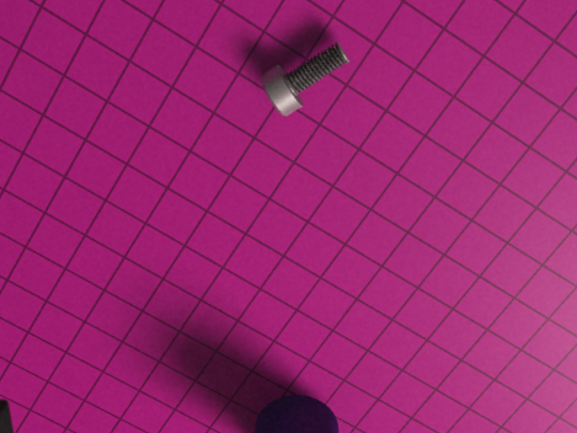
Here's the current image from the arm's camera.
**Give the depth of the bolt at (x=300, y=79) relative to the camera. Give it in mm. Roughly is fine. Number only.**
243

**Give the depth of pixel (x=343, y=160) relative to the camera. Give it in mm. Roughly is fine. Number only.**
264

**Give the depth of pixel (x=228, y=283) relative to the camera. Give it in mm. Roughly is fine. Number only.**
283

